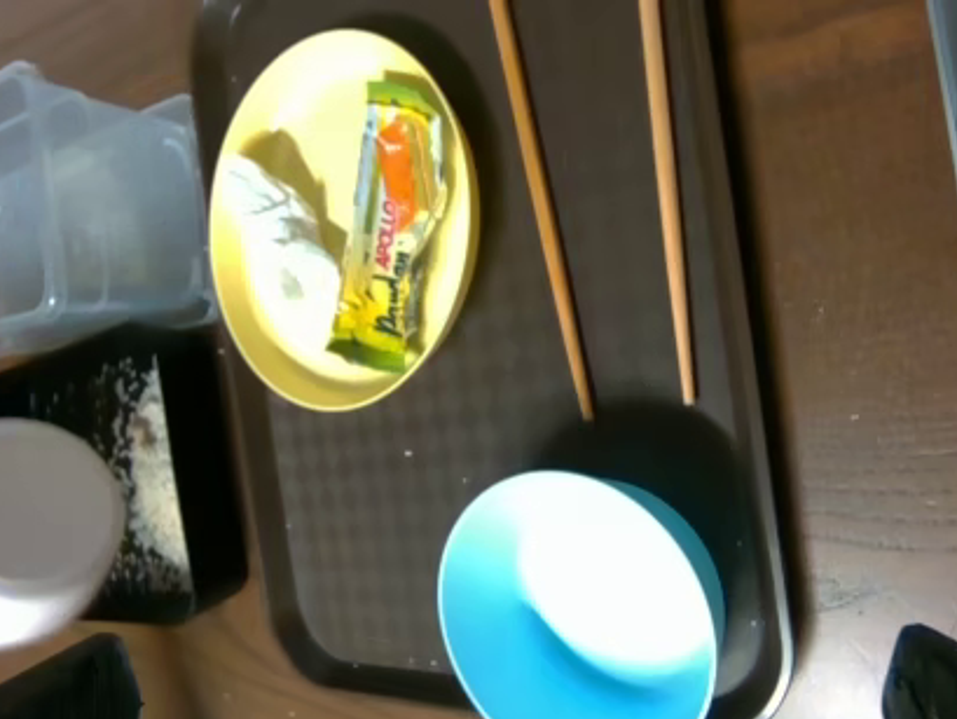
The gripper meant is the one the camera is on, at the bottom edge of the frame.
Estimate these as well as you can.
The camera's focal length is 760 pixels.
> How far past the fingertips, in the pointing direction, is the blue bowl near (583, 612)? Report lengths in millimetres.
The blue bowl near (583, 612): 195 millimetres.
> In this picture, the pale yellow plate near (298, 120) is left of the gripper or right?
The answer is left.
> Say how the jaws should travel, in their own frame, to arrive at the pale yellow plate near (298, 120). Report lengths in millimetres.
The gripper should go 107 millimetres left, 48 millimetres up and 356 millimetres forward.
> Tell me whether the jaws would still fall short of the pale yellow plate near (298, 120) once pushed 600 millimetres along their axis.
No
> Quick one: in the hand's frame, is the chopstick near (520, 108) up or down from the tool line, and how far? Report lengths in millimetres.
The up/down move of the end effector in its own frame that lines it up with the chopstick near (520, 108) is 57 millimetres up.
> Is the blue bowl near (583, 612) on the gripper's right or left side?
Hmm, right.
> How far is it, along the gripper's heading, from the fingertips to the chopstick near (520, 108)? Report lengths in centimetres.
The chopstick near (520, 108): 28.0 centimetres.
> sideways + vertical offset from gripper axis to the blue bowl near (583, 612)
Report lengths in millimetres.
The in-plane displacement from the gripper axis to the blue bowl near (583, 612) amounts to 37 millimetres right and 143 millimetres down.
